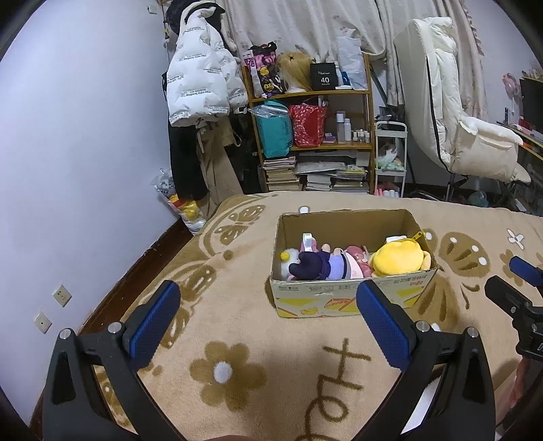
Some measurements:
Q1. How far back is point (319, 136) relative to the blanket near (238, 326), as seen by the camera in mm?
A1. about 784 mm

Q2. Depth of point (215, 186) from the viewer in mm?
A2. about 1255 mm

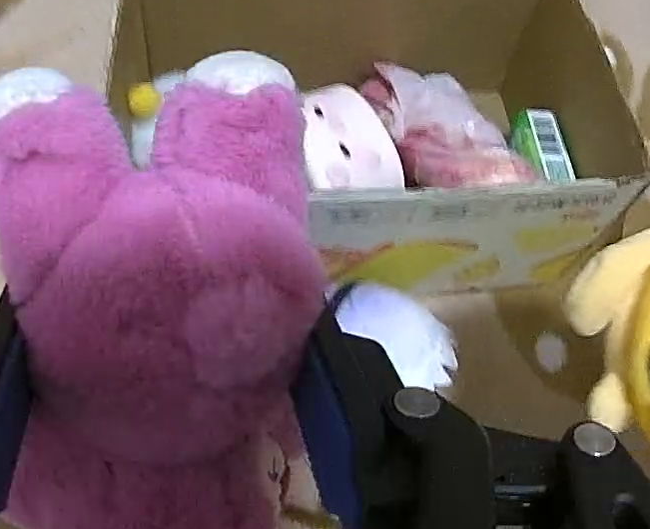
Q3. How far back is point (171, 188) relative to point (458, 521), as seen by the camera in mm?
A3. about 27 mm

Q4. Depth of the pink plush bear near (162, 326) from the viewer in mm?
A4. about 90 mm

